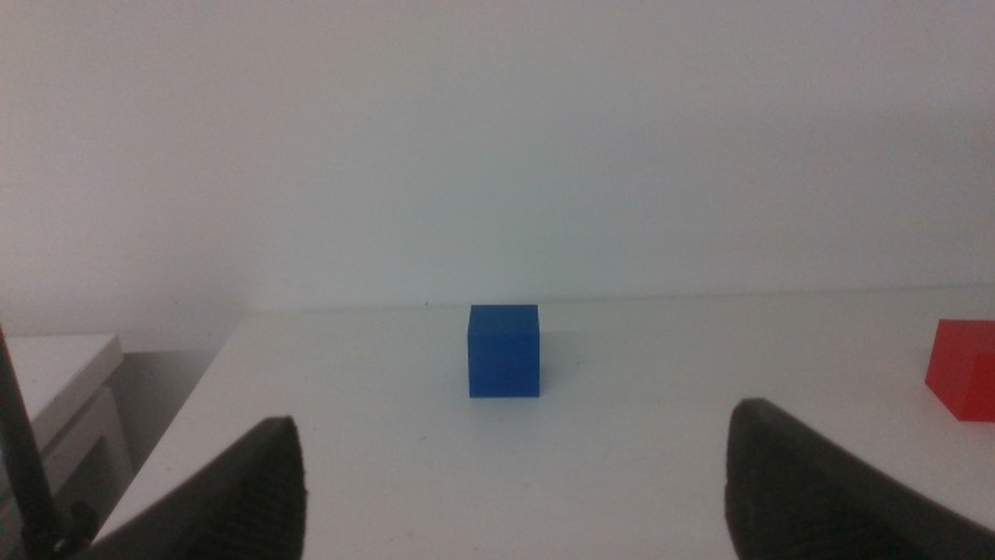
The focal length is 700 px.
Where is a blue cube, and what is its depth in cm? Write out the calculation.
Position in the image: (502, 333)
Opposite edges: (503, 305), (503, 395)
Size in pixels = 395 - 305 = 90 px
Real size ≈ 6.8 cm
Depth = focal length * real size / size in pixels = 700 * 6.8 / 90 = 52.9 cm
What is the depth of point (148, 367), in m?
0.668
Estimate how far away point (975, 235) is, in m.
0.628
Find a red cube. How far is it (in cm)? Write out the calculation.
Position in the image: (961, 363)
Opposite edges: (960, 321), (960, 420)
Size in pixels = 420 - 321 = 99 px
Real size ≈ 6.7 cm
Depth = focal length * real size / size in pixels = 700 * 6.7 / 99 = 47.4 cm
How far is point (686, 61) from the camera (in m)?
0.568
